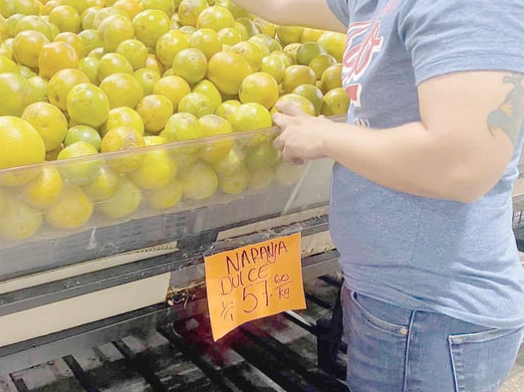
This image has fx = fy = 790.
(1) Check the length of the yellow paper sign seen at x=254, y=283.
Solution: About 6.2 inches.
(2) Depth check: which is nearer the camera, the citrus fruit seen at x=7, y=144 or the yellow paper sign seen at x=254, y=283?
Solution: The citrus fruit.
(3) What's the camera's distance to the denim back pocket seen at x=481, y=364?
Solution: About 41.4 inches.
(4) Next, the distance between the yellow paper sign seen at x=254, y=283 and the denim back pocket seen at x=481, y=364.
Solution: About 12.8 inches.
